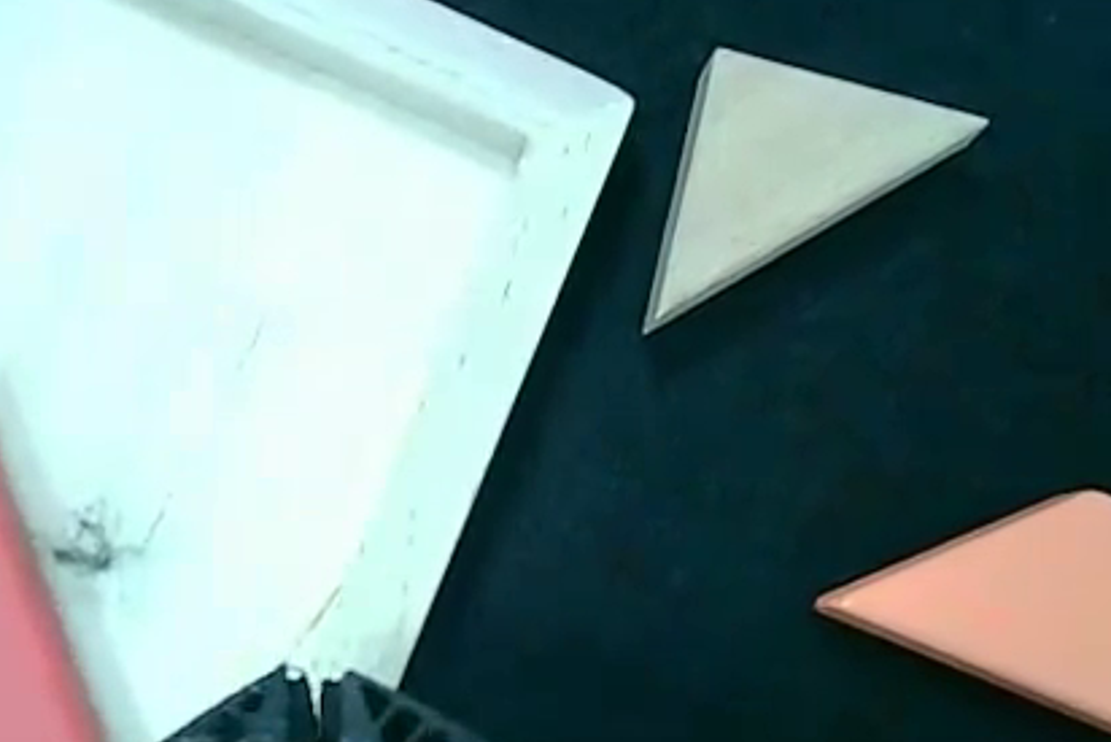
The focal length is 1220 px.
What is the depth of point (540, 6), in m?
0.157
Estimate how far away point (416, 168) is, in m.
0.155
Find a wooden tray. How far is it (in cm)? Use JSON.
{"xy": [227, 211], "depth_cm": 15.3}
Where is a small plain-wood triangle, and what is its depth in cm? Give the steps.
Pixel: (791, 152)
Edges: (715, 54), (819, 231)
Apparent span = √((819 − 715)² + (231 − 54)²) = 205 px
Actual span ≈ 2.5 cm
Depth = focal length × actual span ÷ apparent span = 1220 × 2.5 ÷ 205 = 14.9 cm
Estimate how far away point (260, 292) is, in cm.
15.3
